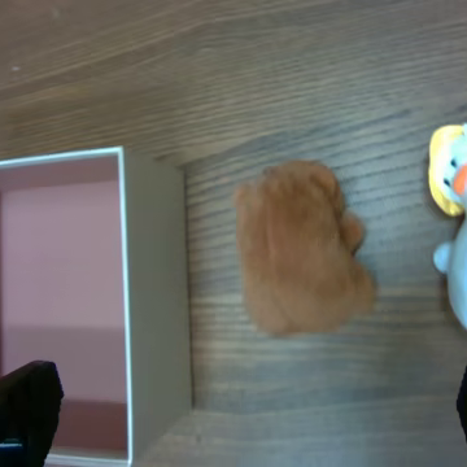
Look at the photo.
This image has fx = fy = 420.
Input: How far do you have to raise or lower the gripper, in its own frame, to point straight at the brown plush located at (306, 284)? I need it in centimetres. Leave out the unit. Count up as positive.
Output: -5.6
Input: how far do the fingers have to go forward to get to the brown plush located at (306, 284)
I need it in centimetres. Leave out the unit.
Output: 13.5
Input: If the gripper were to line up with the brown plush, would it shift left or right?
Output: right
